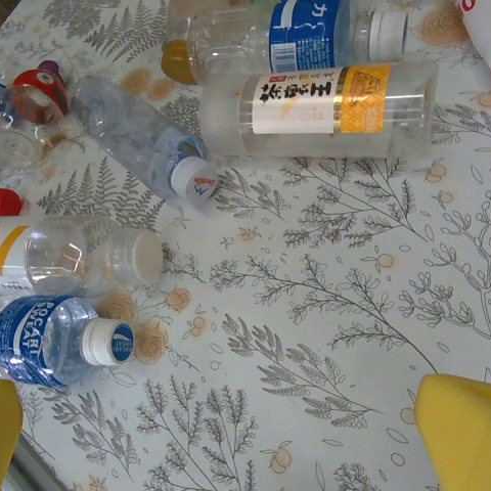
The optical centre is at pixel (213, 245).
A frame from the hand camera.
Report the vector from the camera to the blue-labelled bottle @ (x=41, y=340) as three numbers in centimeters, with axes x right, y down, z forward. (-11.1, 6.1, 25.7)
